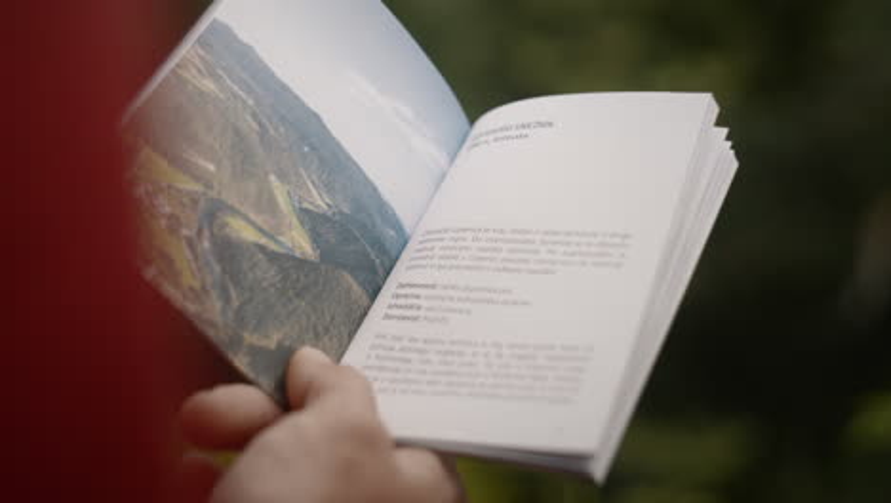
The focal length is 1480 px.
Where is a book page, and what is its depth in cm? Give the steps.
Pixel: (532, 273)
Edges: (421, 441), (650, 94)
Size in the image = √((650 − 421)² + (441 − 94)²) = 416 px
Real size ≈ 17.5 cm
Depth = focal length × real size / size in the image = 1480 × 17.5 / 416 = 62.3 cm
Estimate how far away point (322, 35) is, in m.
0.67
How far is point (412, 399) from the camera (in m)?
0.59
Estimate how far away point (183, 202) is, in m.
0.57
